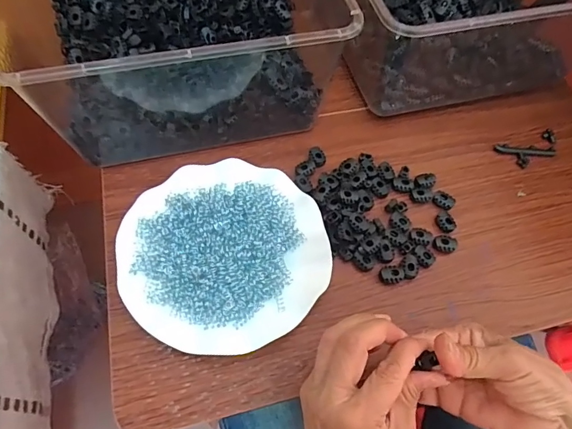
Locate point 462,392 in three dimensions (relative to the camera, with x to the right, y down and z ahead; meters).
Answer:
(0.135, 0.136, 0.311)

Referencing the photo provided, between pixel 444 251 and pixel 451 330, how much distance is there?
0.105 m

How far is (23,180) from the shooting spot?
51.4 cm

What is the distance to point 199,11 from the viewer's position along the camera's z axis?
1.527ft

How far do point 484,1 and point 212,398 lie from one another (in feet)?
1.690

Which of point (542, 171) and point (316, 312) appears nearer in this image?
point (316, 312)

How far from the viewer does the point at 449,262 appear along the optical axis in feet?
1.296

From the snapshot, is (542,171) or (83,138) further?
(542,171)

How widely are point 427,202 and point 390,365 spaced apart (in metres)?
0.204

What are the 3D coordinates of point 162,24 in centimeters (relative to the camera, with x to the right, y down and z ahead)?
(-13.8, -21.3, 46.2)

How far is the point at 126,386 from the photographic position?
0.341 meters

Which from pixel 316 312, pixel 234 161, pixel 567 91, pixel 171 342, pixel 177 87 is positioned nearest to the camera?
pixel 171 342

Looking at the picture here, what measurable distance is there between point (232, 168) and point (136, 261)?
0.418 feet

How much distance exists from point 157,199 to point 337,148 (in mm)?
203

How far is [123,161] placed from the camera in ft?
1.435

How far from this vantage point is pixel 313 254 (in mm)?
377

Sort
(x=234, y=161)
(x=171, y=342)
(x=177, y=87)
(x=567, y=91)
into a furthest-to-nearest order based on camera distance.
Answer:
(x=567, y=91), (x=177, y=87), (x=234, y=161), (x=171, y=342)

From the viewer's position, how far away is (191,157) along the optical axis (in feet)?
1.508

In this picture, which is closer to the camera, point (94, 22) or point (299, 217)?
point (299, 217)

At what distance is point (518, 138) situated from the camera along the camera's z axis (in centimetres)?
47.9

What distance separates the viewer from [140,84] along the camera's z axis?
43.6 centimetres

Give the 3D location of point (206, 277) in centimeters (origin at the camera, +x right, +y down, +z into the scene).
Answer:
(-6.9, 5.5, 35.9)

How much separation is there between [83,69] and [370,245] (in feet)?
0.914
